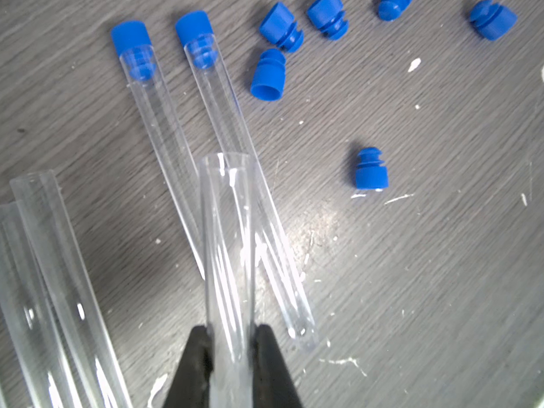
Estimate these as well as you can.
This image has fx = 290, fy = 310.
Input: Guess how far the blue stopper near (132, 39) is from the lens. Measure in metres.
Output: Around 0.11 metres.
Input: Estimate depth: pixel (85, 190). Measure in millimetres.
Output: Around 116 millimetres.
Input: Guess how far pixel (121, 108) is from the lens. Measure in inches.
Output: Around 5 inches.
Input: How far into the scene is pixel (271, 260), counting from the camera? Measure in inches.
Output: Around 6 inches.
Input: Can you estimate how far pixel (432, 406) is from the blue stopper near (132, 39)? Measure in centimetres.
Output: Around 25 centimetres.
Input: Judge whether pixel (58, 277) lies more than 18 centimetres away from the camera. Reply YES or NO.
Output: NO.
